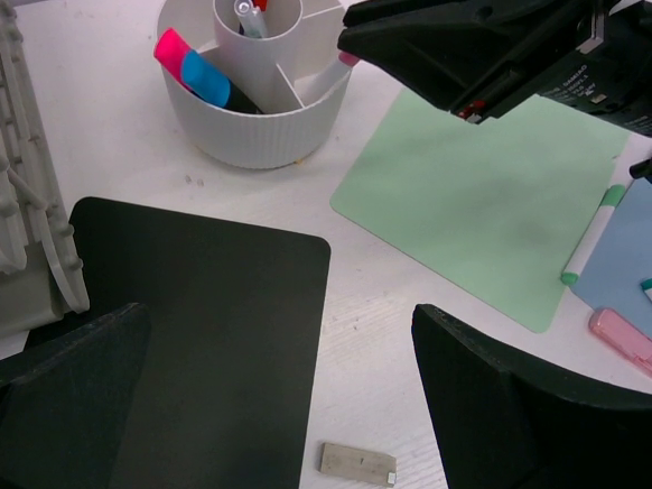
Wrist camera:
If the image were rotated 180 degrees, which side of the pink-ended marker located at 170,52 would the pink-capped marker located at 613,330 be on, right or left?

left

If this photo were flipped left-to-right, would the pink-ended marker located at 170,52 appear to the right or left of the pink-capped marker located at 613,330?

right

Which side of the photo, top or bottom, should a crop start from so that the pink-capped marker located at 613,330 disappears before the pink-ended marker located at 170,52?

bottom

